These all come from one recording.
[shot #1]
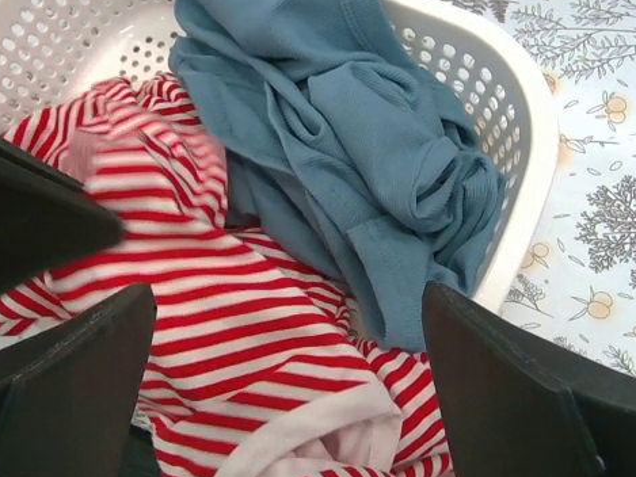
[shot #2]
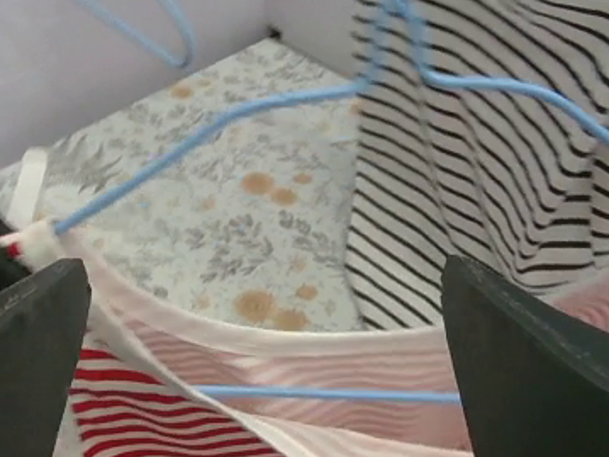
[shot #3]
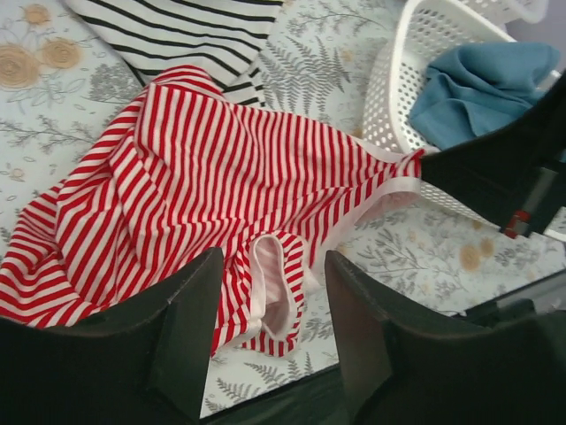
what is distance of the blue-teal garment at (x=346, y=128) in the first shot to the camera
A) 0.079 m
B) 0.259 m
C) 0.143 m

B) 0.259 m

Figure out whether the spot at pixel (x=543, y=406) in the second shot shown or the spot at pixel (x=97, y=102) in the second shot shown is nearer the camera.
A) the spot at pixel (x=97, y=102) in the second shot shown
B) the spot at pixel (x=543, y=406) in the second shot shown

B) the spot at pixel (x=543, y=406) in the second shot shown

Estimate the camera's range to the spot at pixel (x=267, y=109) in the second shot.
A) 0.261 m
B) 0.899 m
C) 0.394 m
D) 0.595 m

B) 0.899 m

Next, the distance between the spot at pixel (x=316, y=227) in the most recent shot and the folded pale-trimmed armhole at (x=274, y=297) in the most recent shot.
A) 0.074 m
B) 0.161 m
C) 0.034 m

A) 0.074 m

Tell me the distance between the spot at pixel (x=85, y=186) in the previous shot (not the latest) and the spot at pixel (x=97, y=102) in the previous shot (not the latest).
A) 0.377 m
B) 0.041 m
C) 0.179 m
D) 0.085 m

C) 0.179 m

